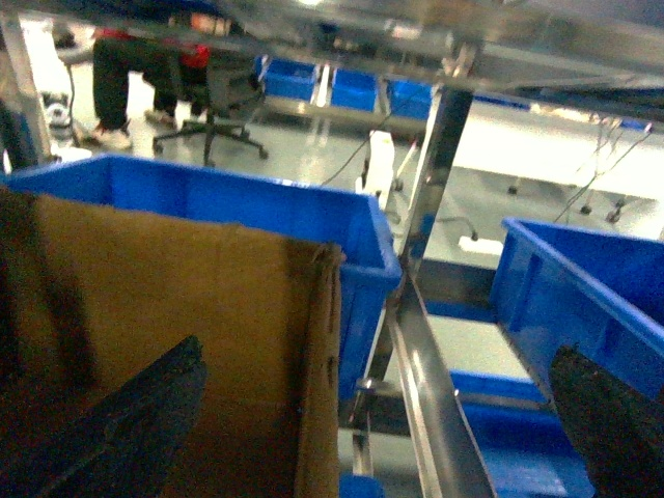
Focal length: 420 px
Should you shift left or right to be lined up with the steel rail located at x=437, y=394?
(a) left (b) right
b
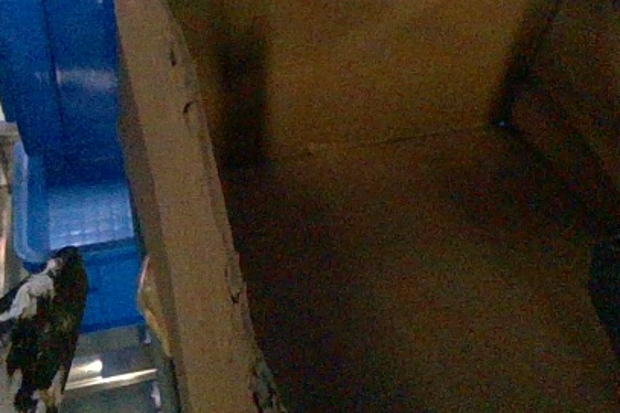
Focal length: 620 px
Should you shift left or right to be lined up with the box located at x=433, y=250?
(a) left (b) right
b
